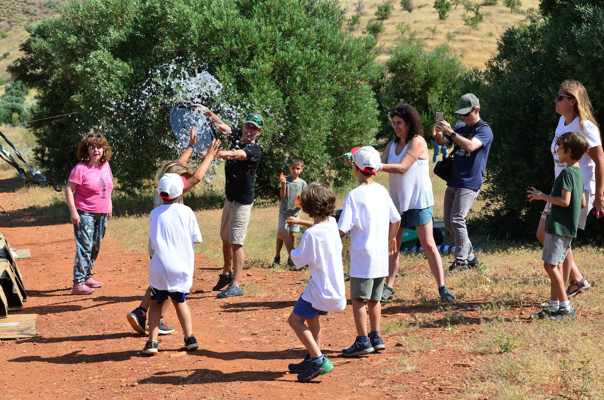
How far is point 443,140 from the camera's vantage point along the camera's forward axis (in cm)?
664

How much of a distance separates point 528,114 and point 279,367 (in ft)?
24.3

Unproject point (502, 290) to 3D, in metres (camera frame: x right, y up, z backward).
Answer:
(2.23, -1.01, -6.32)

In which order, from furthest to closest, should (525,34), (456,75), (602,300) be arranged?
(456,75), (525,34), (602,300)

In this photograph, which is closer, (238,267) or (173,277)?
(173,277)

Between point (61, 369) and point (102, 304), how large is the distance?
6.89 ft

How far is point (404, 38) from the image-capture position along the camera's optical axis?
51.9 metres

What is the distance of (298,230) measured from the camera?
27.2 ft

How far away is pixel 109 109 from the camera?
14016mm

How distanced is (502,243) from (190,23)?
31.3ft

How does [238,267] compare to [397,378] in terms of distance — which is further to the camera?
[238,267]

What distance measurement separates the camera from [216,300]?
6961mm

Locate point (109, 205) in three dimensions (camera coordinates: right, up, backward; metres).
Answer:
(-2.49, -0.07, -7.36)

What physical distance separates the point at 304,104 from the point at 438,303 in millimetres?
10457

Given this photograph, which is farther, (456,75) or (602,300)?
(456,75)

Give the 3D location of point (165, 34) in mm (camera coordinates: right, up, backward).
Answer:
(-3603, 4381, -15000)

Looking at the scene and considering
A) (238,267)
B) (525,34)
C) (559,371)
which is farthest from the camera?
(525,34)

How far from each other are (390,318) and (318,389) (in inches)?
69.8

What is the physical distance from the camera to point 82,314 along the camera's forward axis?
6.59 m

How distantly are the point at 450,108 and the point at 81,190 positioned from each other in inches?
923

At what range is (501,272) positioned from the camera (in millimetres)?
7273

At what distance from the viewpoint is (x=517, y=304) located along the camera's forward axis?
5.88 meters

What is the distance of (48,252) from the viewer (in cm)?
1084
